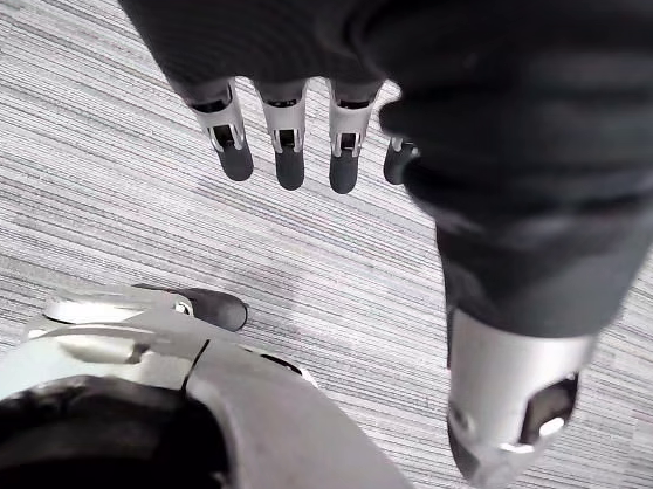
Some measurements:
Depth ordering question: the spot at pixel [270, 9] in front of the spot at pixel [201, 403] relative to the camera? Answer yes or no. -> Yes.
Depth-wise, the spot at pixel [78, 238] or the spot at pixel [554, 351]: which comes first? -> The spot at pixel [554, 351] sits closer.
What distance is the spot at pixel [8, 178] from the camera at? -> I'd estimate 53.8 centimetres.
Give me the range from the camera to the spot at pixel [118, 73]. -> Looks like 58.9 centimetres.
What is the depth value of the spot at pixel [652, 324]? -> That's 78.2 centimetres.
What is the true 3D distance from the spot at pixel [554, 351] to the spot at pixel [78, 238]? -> My estimate is 64.3 centimetres.
